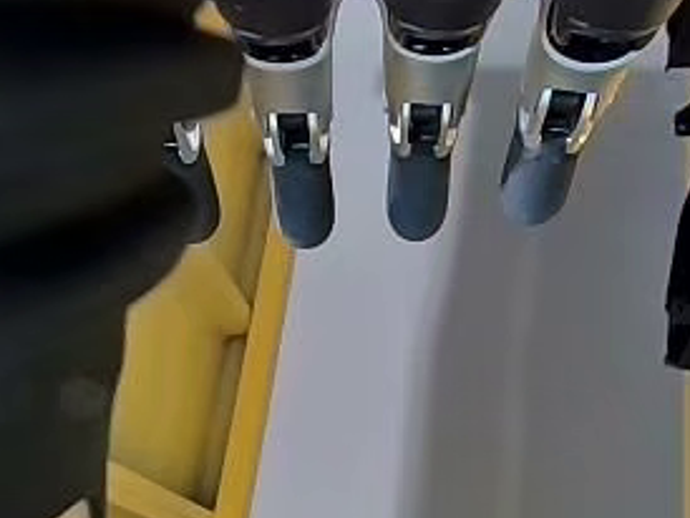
How much distance separates the camera from pixel [255, 23]?
12.7 cm
How much distance separates the camera from pixel [137, 380]?
41.6 cm
How much distance separates the camera from pixel [222, 481]?
46.0 cm
How much distance separates the camera from pixel [124, 54]?
5.7 cm
How much distance separates the camera from pixel [28, 109]?
5.3 cm
How much distance separates the camera from pixel [429, 179]?
17.9 cm
What depth would a depth sensor at the camera report for pixel [265, 8]?
11.3 cm
